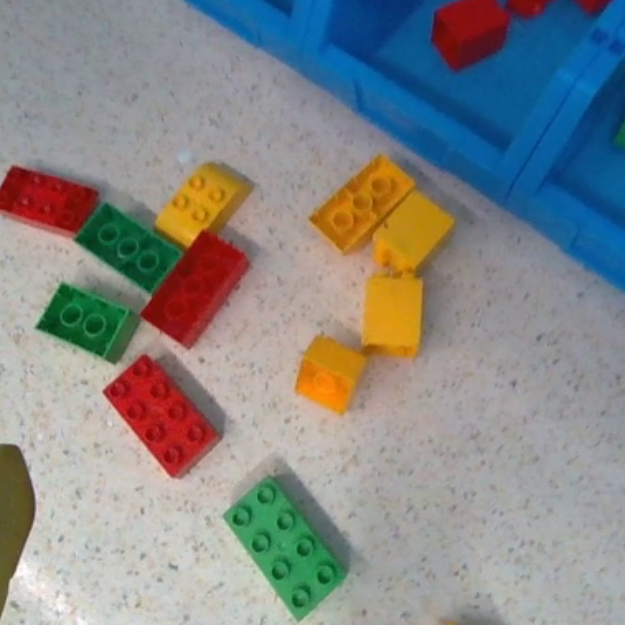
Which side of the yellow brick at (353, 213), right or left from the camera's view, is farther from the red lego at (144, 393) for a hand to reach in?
Right.
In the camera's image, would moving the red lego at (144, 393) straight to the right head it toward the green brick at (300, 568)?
Yes.
